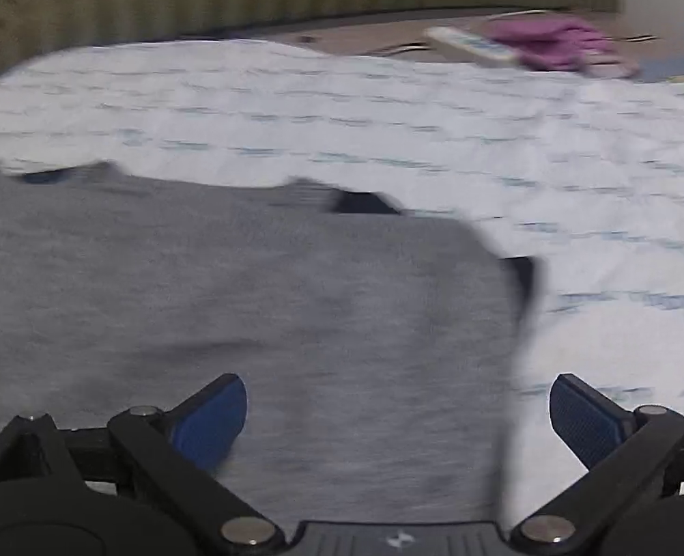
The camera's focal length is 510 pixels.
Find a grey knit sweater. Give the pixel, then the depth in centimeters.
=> [186, 296], 22.9 cm
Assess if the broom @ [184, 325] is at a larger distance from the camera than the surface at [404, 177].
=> Not in view.
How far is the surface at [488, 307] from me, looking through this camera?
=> 21.9 cm.
